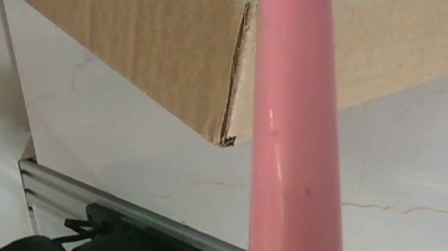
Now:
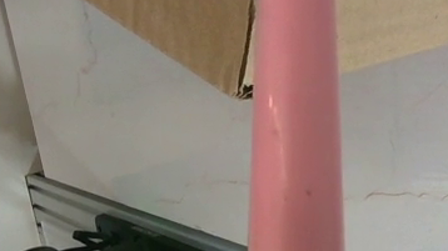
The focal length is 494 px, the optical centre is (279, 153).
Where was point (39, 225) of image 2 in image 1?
[30, 208]
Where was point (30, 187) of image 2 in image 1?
[23, 172]
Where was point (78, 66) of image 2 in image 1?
[73, 62]
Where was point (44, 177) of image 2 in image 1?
[36, 164]
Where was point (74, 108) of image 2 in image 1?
[68, 100]
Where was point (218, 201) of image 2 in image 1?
[204, 199]
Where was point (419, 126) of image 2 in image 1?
[387, 147]
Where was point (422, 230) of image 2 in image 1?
[387, 239]
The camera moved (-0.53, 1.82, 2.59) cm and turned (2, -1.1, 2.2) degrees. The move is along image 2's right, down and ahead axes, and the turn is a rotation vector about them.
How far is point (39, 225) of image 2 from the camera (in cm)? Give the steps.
In image 1: (30, 208)
Lens distortion: small
Corrected for the turn = (30, 208) rotated by (-2, 1.1, -2.2) degrees = (43, 234)
Parallax in y = 234 - 225 = 9 px, too small to triangulate
Depth by eye: about 72.1 cm
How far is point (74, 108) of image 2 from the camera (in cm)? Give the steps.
In image 1: (68, 100)
Lens distortion: small
Corrected for the turn = (68, 100) rotated by (-2, 1.1, -2.2) degrees = (78, 126)
Parallax in y = 126 - 108 = 18 px
Pixels from centre = 126 - 153 = -27 px
Depth = (focal length * move down - pixels from centre * move ahead) / parallax = (494 * 1.82 - (-27) * 2.59) / 18 = (899.08 - (-69.93)) / 18 = 969.01 / 18 = 53.8 cm
